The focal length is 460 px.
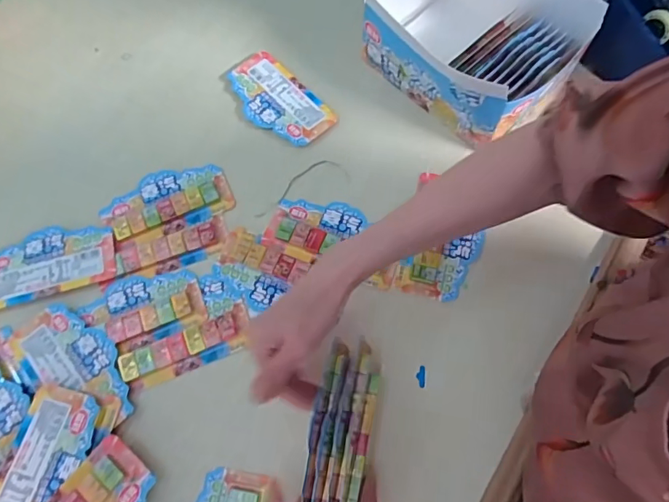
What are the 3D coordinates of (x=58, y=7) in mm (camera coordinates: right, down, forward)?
(-396, -348, 651)

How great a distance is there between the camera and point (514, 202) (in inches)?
14.86

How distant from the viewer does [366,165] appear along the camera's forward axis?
1.778ft

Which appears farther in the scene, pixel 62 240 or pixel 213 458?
pixel 62 240

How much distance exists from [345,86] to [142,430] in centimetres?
44.9

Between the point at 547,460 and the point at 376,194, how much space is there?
0.32m

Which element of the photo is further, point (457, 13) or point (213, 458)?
point (457, 13)

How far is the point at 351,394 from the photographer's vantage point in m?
0.41

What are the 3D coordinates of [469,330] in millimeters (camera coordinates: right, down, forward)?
(137, 80, 477)

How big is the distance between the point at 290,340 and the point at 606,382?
212 millimetres

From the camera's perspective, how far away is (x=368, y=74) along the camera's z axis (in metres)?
0.59

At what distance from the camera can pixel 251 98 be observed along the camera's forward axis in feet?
1.87

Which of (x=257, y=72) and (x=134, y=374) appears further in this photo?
(x=257, y=72)

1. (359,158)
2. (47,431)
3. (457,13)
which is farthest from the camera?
(457,13)

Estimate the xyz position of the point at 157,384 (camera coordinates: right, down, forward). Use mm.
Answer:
(-174, 131, 451)

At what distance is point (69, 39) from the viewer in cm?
62.4

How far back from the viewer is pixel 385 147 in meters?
0.55

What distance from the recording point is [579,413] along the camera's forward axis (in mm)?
325

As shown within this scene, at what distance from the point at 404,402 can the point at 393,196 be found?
0.735 feet

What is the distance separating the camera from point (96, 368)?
446 millimetres

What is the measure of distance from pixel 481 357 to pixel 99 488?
0.37m

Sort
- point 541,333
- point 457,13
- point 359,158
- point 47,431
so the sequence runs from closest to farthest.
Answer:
point 47,431 < point 541,333 < point 359,158 < point 457,13

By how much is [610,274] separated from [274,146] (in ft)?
1.26
